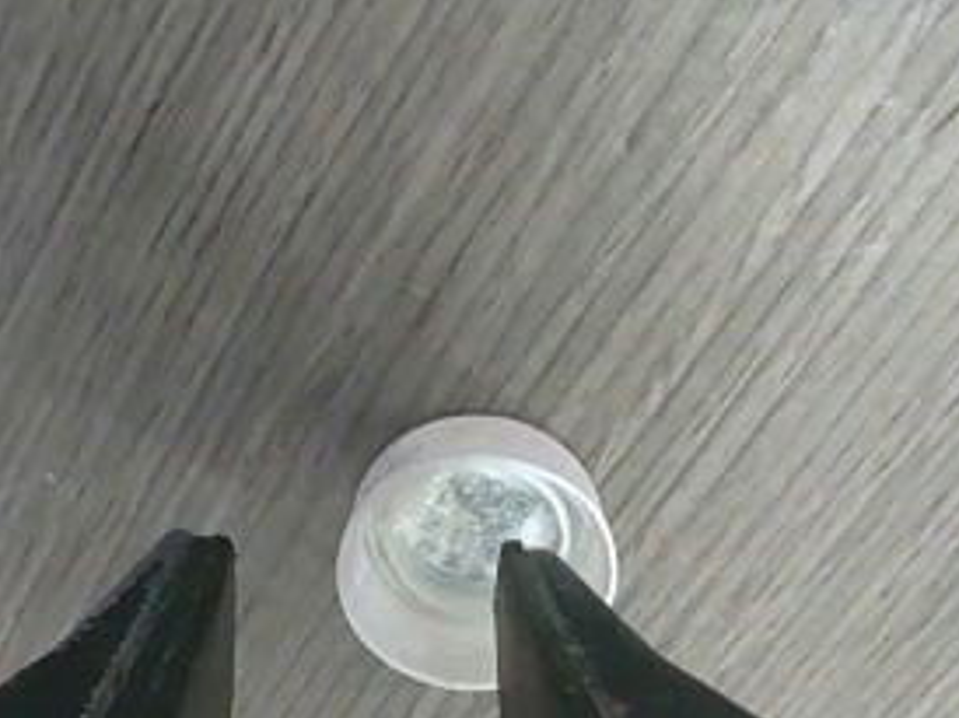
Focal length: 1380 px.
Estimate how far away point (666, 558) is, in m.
0.165
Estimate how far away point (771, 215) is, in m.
0.146
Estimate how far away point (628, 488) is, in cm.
16.1
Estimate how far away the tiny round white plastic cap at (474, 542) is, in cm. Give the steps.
Physical size ≈ 3.2 cm
Opposite edges: (358, 628), (580, 464)
Apparent size = √((580 − 358)² + (628 − 464)²) = 276 px
Depth = focal length × physical size / apparent size = 1380 × 3.2 / 276 = 16.0 cm
